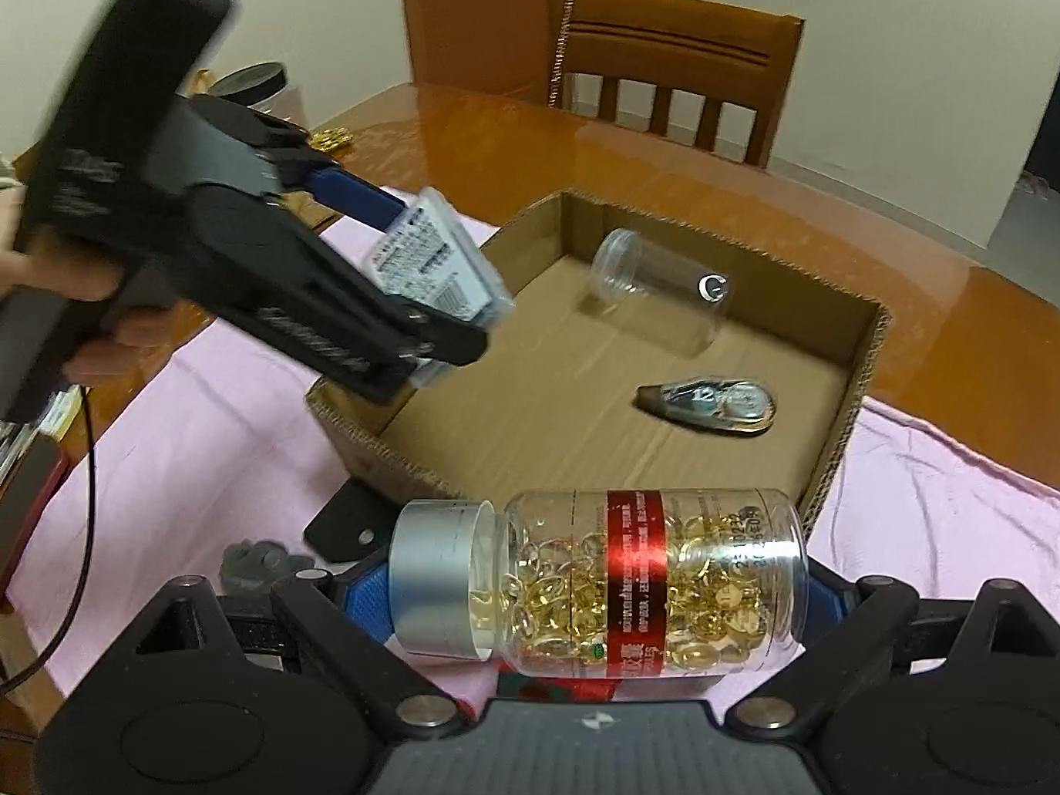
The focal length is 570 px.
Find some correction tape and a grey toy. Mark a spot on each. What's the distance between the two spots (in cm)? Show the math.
Correction tape: at (710, 404), depth: about 34.2 cm
Grey toy: at (259, 562), depth: about 26.0 cm
Difference in the image plane: about 26.2 cm
Depth difference = 34.2 - 26.0 = 8.2 cm
Distance = sqrt(difference in the image plane^2 + depth difference^2) = sqrt(26.2^2 + 8.2^2) = 27.5 cm
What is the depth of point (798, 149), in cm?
191.0
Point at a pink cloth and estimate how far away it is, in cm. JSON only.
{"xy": [964, 500], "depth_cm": 32.5}
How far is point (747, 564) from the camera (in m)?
0.109
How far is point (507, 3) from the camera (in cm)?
163.0
